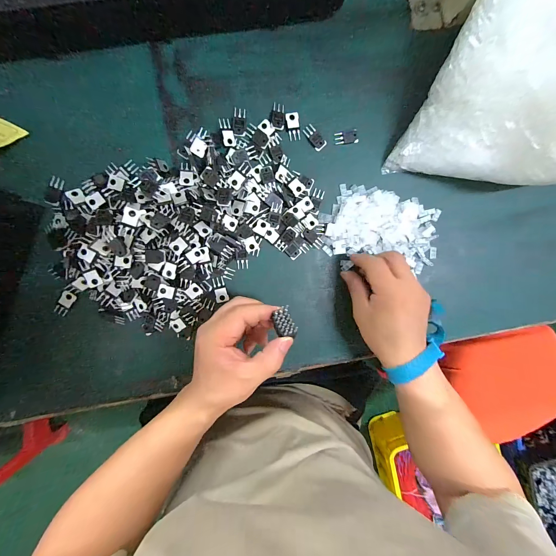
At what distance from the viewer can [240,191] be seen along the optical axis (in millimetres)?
310

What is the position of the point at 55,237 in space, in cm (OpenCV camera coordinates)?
(-25.5, -4.6, 30.0)

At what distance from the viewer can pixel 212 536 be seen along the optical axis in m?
0.206

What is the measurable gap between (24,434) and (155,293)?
102.2 centimetres

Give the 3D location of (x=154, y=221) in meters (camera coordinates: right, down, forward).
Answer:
(-0.129, -0.059, 0.274)

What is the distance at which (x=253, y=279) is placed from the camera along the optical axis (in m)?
0.338

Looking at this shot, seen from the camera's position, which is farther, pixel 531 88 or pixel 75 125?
pixel 75 125

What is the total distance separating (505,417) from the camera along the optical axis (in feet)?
2.852

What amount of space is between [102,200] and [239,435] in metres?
0.328

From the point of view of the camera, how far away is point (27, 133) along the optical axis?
29.7 cm

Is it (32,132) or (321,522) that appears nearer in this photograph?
(321,522)

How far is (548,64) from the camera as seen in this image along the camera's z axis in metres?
0.233

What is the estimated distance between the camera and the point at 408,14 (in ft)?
1.073

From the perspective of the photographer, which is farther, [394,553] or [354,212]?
[354,212]

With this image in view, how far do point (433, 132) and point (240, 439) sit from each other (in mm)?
434

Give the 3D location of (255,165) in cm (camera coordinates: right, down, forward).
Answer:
(-2.8, -13.7, 31.9)

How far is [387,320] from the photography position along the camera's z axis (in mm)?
275

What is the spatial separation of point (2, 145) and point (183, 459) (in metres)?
0.388

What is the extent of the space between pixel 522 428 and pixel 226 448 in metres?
1.015

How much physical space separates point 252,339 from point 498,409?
103.9 centimetres

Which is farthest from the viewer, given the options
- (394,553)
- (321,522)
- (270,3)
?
(270,3)

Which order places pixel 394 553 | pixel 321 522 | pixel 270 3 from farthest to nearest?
pixel 270 3, pixel 321 522, pixel 394 553

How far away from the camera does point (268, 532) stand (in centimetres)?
21.8
